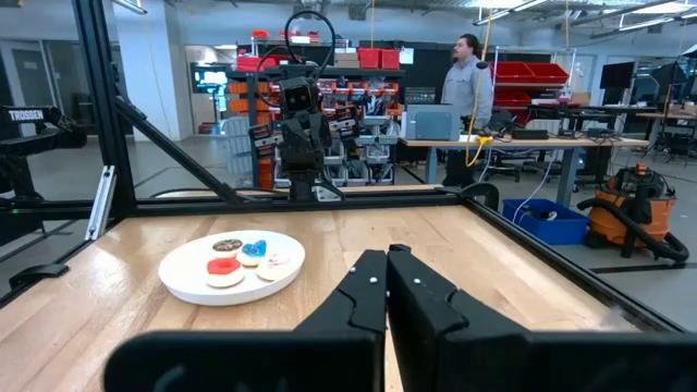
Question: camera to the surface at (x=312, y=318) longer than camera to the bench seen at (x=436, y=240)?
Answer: No.

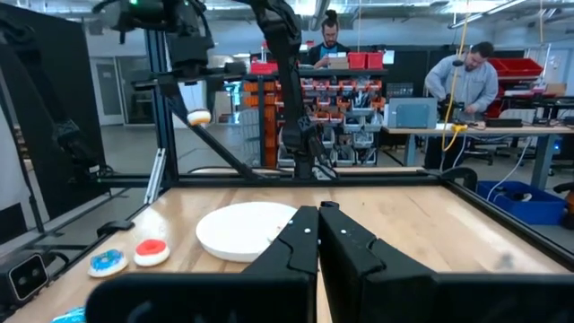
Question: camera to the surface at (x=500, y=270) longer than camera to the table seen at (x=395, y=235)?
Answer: No.

